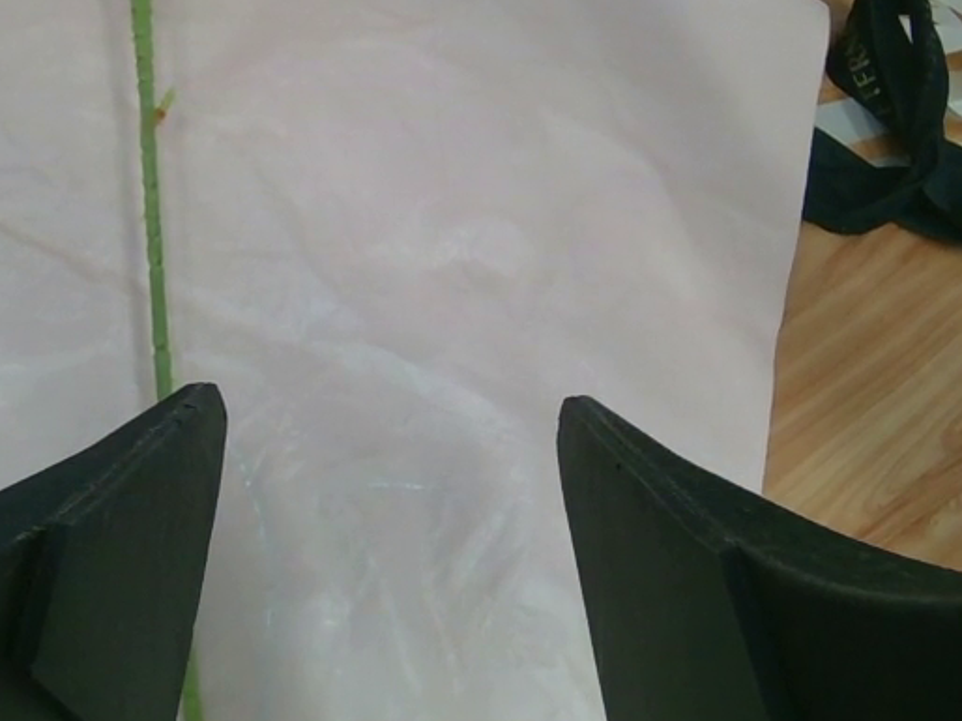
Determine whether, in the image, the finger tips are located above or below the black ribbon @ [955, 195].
below
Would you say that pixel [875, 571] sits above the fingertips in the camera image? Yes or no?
no
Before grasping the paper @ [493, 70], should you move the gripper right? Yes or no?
yes
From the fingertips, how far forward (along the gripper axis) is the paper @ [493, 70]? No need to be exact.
~0.22 m
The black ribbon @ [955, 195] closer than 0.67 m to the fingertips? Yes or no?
yes
